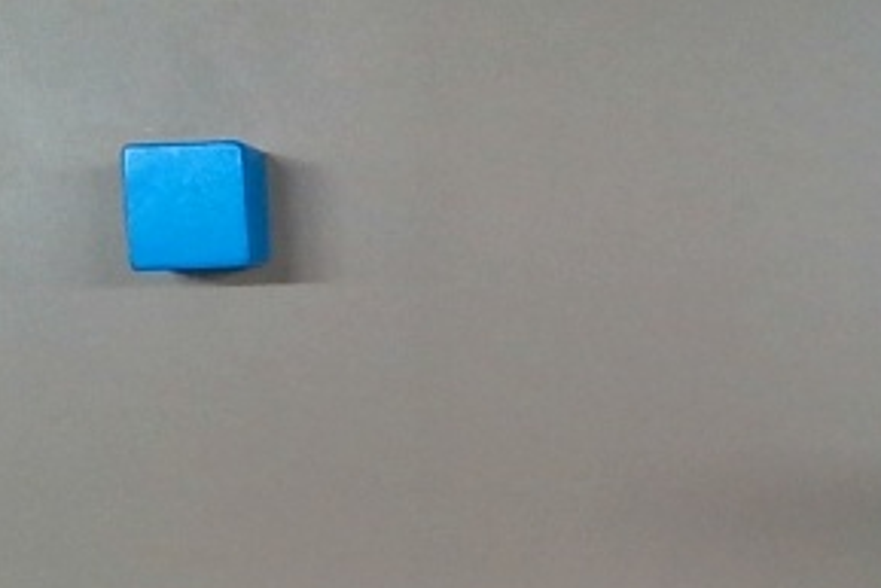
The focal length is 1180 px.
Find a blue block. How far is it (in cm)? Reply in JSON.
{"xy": [193, 193], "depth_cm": 45.7}
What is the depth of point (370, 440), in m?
0.532
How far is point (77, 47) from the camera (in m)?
0.503
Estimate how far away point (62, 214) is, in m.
0.515
